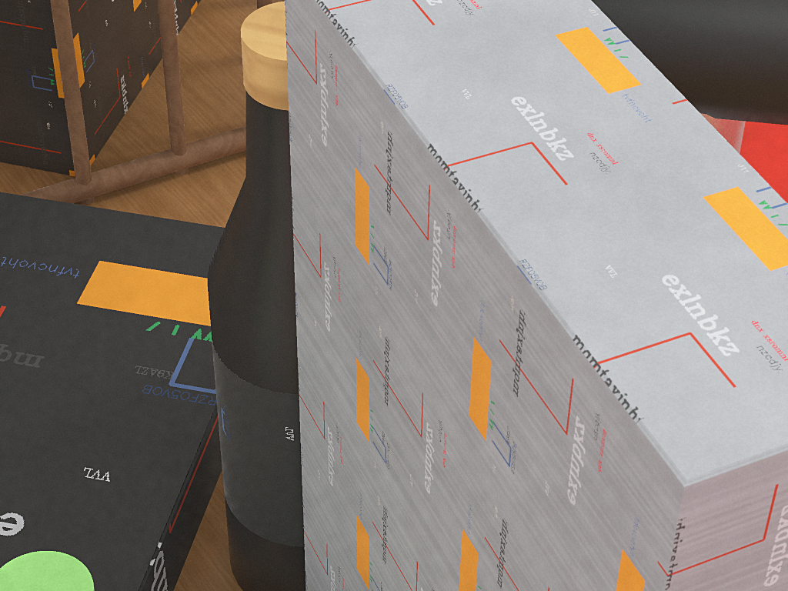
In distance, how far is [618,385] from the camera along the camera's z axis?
32.2cm

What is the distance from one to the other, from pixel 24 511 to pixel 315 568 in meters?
0.114

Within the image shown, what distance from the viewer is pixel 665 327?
33.4cm

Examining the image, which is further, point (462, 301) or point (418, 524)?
point (418, 524)

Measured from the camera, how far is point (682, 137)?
37.8 cm

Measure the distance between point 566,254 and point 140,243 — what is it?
0.402 metres

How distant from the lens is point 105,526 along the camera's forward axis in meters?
0.614

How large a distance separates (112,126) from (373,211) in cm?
43.7

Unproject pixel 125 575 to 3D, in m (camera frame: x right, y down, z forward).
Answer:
(-0.092, 0.095, 0.598)

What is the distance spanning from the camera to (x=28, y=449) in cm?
64.0

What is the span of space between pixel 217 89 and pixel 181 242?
0.518ft

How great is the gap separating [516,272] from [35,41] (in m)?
0.464

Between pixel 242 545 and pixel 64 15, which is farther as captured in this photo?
pixel 64 15

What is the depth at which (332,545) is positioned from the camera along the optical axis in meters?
0.549

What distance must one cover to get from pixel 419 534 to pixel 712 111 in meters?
0.251

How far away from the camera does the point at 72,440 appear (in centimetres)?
64.4

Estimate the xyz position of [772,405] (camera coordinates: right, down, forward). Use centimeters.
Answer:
(6.9, 2.0, 31.9)

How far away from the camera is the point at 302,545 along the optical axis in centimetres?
60.0

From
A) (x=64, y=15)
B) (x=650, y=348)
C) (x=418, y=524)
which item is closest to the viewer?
(x=650, y=348)

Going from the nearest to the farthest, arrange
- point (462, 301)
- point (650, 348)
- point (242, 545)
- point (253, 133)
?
point (650, 348) → point (462, 301) → point (253, 133) → point (242, 545)

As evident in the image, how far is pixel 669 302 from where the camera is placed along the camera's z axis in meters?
0.339

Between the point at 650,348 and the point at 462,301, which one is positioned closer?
the point at 650,348

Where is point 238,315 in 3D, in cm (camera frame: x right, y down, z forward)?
(-4.8, 0.6, 53.8)
